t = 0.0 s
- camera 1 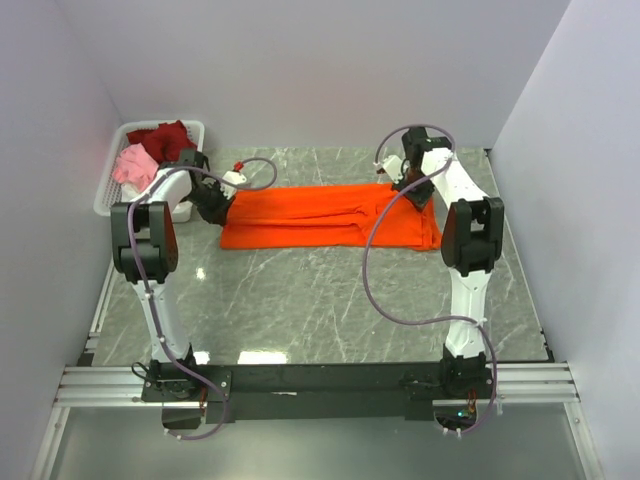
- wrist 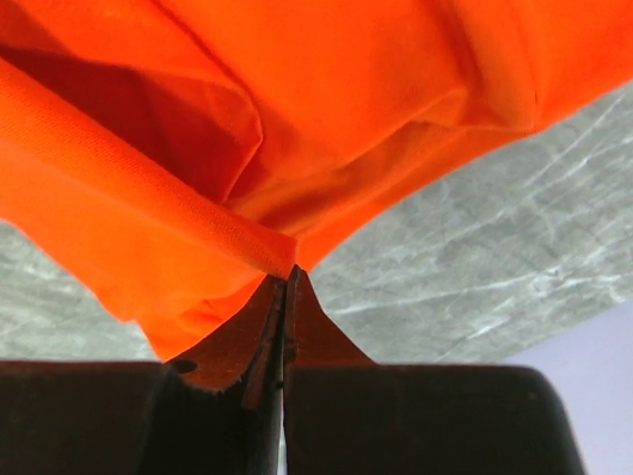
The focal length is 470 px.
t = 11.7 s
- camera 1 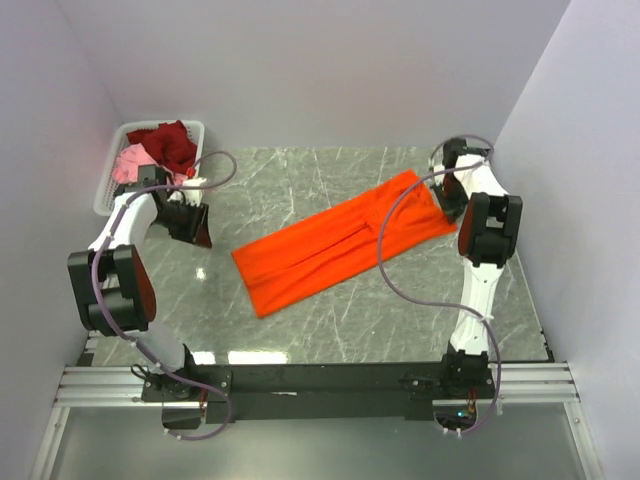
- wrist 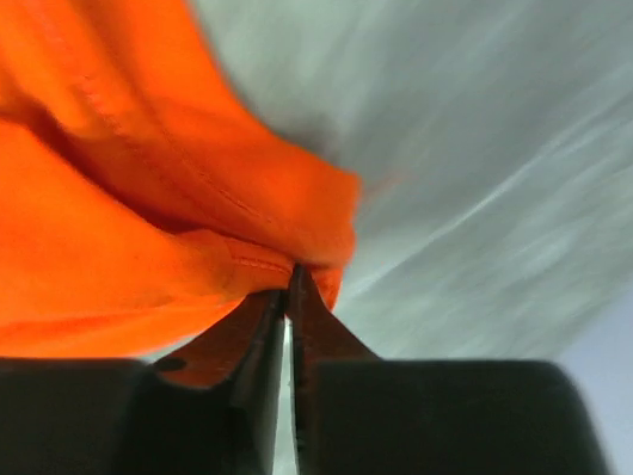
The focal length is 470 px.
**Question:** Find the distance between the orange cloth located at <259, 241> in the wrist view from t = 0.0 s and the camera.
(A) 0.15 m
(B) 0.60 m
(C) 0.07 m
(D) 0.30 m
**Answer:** (A)

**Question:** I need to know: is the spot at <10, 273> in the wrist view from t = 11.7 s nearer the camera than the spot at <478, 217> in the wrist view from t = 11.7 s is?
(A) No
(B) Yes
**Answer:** (B)

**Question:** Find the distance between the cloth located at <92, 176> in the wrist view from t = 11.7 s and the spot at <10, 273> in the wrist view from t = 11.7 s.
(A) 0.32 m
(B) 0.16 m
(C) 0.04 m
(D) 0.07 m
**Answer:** (C)

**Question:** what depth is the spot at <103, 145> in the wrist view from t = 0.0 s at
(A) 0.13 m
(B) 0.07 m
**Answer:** (A)

